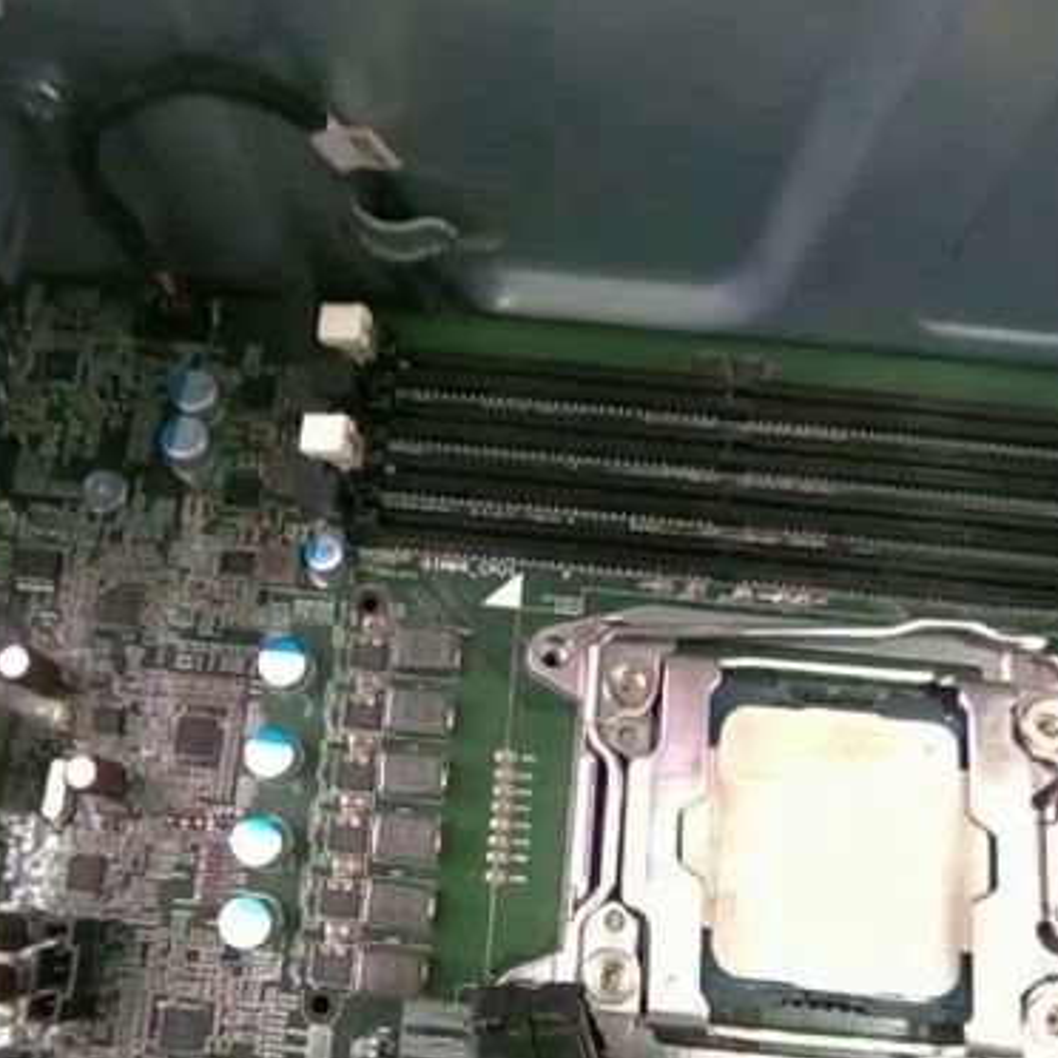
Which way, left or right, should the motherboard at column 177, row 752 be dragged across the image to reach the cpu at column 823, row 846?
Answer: right
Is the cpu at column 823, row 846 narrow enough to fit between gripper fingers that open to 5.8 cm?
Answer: yes
